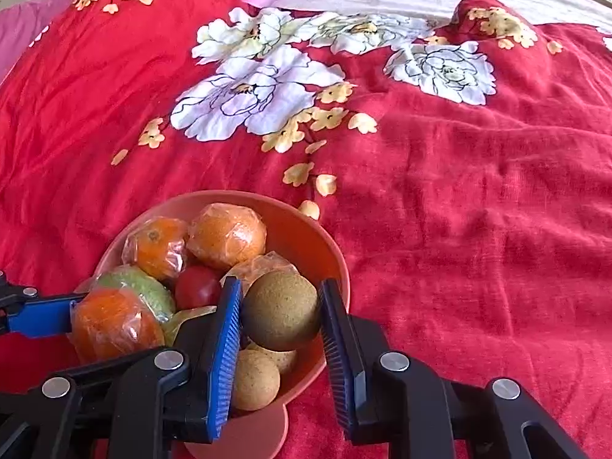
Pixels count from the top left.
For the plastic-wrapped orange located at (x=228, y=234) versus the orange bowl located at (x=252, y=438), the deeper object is the plastic-wrapped orange.
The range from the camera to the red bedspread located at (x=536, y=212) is 7 in.
